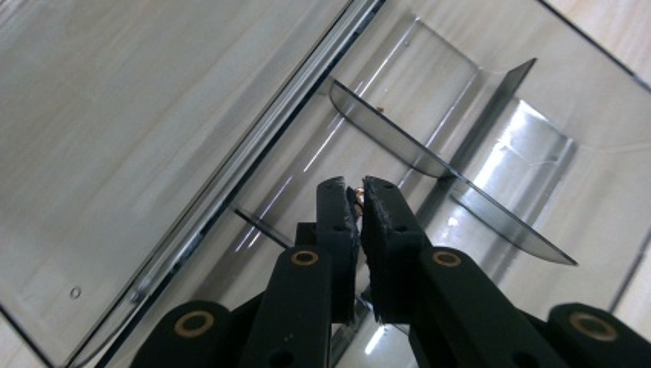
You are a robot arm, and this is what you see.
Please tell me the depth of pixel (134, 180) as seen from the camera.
About 14 cm
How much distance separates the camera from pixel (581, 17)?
About 17 cm
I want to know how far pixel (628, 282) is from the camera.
About 16 cm
